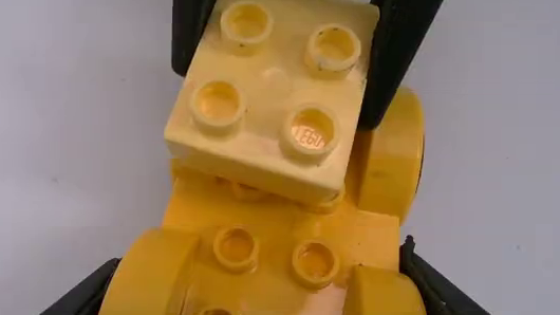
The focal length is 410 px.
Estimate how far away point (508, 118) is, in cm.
14.0
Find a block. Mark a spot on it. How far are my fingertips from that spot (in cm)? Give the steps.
Where the fingertips would meet: pixel (259, 278), depth ≈ 9.5 cm
Block: pixel (263, 118), depth ≈ 7.5 cm
Ahead = object depth − fingertip depth = 7.5 − 9.5 = -2.0 cm
Right of the fingertips ≈ 0.1 cm
Down from the fingertips ≈ -3.6 cm
Distance = √(ahead² + right² + down²) = √((-2.0)² + 0.1² + (-3.6)²) = 4.1 cm
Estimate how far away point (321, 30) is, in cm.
7.7
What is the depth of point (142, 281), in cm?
7.2
